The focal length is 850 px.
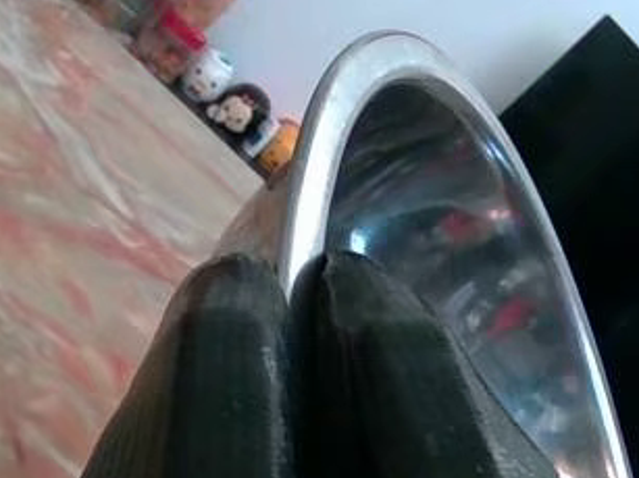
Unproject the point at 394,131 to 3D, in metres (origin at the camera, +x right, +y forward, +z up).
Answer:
(0.015, 0.173, 0.022)

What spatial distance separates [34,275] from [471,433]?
0.362m

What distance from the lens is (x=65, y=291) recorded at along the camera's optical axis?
0.410m

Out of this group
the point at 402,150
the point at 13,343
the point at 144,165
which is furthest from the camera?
the point at 144,165

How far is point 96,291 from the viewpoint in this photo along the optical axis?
17.16 inches

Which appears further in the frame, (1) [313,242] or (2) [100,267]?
(2) [100,267]

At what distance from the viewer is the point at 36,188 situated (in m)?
0.466

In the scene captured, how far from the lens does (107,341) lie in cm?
40.6

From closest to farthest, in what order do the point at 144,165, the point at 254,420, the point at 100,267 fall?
the point at 254,420 → the point at 100,267 → the point at 144,165

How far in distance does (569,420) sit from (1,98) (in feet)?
1.360

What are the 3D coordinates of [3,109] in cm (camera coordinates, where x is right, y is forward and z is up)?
(-19.5, 50.6, 8.0)

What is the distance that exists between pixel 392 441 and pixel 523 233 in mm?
159

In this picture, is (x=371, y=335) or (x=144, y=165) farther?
(x=144, y=165)

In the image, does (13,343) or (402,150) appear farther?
(13,343)

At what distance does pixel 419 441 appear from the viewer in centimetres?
6.6

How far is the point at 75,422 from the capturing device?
1.115 feet

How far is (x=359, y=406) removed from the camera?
0.071 m

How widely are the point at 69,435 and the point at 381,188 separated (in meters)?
0.205

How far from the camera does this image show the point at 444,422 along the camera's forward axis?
0.220 feet

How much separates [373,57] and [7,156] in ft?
1.227

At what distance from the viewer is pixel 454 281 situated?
8.37 inches

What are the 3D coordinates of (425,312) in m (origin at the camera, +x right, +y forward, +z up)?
(0.010, 0.079, -0.007)

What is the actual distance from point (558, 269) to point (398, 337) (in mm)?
156
